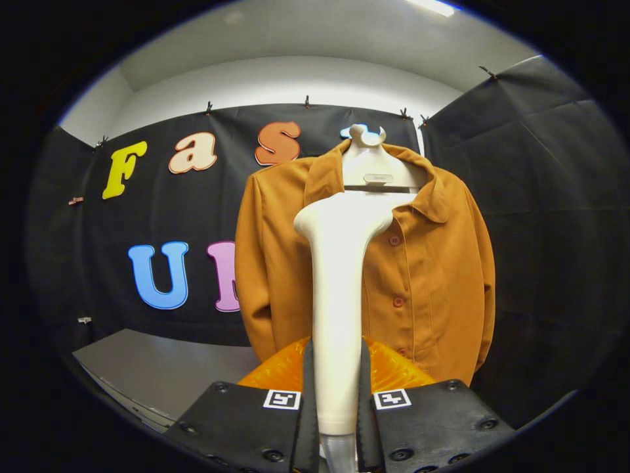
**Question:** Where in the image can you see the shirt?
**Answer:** [432, 276]

